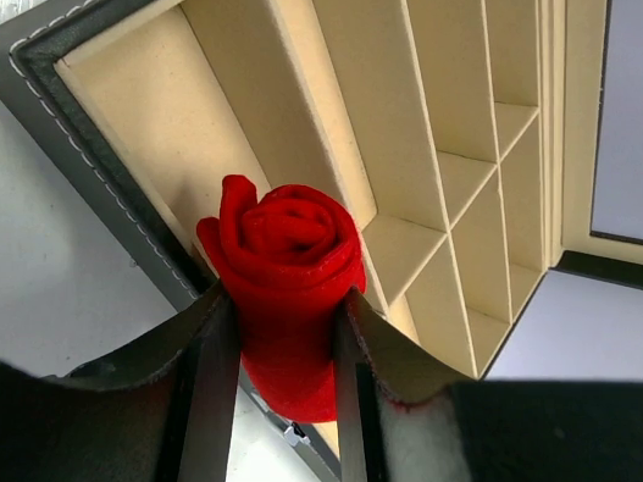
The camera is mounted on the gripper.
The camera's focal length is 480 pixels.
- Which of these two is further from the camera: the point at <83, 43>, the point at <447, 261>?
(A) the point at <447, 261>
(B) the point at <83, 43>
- (A) the point at <447, 261>
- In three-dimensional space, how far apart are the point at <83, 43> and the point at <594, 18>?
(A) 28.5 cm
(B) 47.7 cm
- (A) 28.5 cm
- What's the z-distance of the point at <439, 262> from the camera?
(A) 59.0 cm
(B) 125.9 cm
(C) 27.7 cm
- (C) 27.7 cm
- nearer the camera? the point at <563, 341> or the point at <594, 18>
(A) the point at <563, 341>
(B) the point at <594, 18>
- (B) the point at <594, 18>
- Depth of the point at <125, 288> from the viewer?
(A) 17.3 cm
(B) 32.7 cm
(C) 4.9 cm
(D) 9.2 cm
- (A) 17.3 cm
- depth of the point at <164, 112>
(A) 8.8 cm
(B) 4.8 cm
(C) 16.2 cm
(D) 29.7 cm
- (C) 16.2 cm
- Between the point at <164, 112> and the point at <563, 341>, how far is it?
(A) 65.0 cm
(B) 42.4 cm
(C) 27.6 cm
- (B) 42.4 cm
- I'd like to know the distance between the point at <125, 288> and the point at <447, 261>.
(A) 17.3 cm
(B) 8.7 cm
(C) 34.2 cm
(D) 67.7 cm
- (A) 17.3 cm
